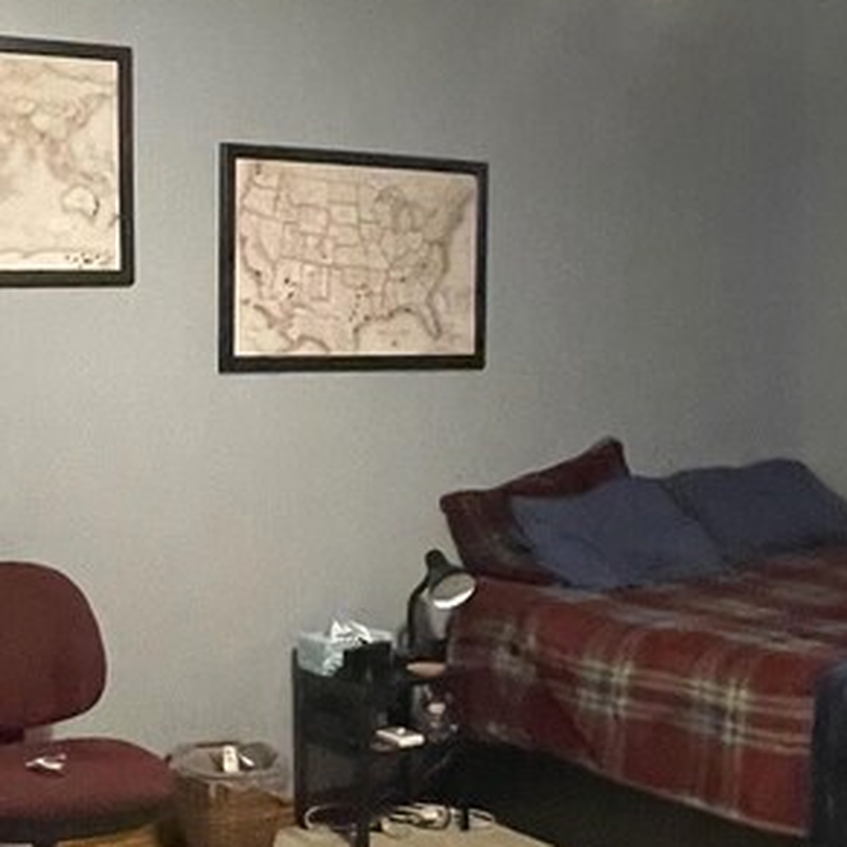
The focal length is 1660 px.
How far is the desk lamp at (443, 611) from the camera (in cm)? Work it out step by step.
Edges: (455, 561), (412, 668)
Real size ≈ 30.9 cm
Size in the image = √((455 − 412)² + (668 − 561)²) = 115 px
Depth = focal length × real size / size in the image = 1660 × 30.9 / 115 = 446.0 cm
